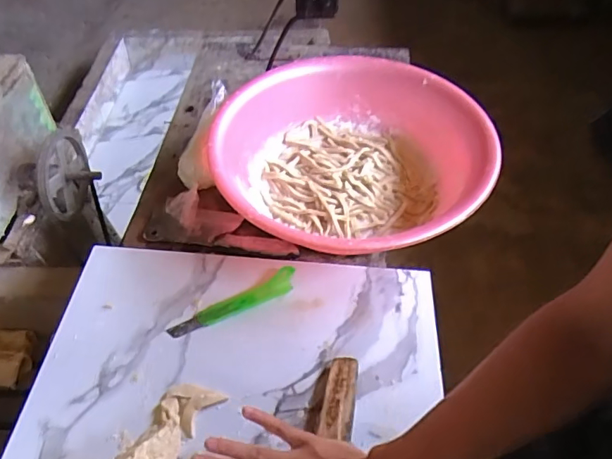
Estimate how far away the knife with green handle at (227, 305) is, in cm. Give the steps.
Edge pixels: (170, 336), (295, 270)
Physical size ≈ 19.0 cm
Size in the image = √((295 − 170)² + (336 − 270)²) = 141 px
Focal length ≈ 480 px
Depth = focal length × physical size / size in the image = 480 × 19.0 / 141 = 64.7 cm
